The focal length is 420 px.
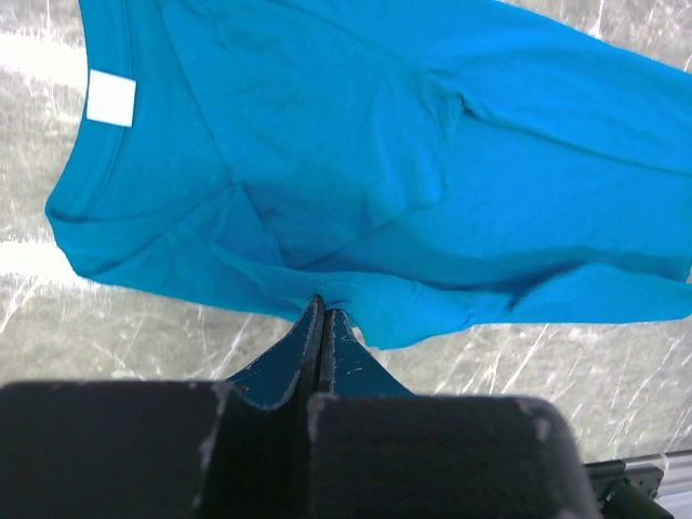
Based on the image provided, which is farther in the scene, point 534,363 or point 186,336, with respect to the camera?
point 534,363

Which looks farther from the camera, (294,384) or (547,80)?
(547,80)

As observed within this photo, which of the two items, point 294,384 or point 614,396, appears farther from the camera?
point 614,396

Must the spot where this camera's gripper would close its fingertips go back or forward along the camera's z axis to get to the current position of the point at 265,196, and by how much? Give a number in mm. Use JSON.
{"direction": "forward", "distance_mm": 140}

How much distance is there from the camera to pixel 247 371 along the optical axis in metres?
0.087

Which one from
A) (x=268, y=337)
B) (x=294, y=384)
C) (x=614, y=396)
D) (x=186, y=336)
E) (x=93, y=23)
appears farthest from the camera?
(x=614, y=396)

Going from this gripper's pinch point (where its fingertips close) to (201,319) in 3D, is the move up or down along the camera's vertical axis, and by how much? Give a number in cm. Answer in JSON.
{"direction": "down", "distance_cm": 2.3}

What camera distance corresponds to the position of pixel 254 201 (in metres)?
0.287

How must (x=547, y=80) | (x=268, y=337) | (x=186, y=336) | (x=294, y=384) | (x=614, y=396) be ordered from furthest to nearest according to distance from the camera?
(x=614, y=396), (x=547, y=80), (x=268, y=337), (x=186, y=336), (x=294, y=384)

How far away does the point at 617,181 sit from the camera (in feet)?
1.374

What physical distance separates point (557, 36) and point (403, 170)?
0.173 meters

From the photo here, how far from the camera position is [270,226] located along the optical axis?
29.5 cm

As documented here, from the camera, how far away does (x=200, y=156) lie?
10.60 inches

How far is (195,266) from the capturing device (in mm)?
282

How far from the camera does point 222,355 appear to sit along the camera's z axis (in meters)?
0.312

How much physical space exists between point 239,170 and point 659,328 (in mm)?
534

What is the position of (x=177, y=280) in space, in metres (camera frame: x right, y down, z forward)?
(-0.110, 0.012, 0.279)

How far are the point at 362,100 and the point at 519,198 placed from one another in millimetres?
173

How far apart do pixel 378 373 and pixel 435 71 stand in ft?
0.928

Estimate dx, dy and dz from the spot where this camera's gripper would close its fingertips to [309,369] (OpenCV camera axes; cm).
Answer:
(-0.1, 0.5, -6.1)

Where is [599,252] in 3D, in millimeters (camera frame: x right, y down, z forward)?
(265, -10, 435)

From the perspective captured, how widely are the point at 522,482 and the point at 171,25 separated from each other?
28.6cm

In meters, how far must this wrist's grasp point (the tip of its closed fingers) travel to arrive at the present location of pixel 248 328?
0.180

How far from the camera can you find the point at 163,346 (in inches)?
11.59

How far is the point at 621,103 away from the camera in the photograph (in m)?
0.390

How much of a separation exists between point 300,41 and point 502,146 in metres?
0.187

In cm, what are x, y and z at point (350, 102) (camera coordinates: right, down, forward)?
(0.4, -11.2, 29.4)
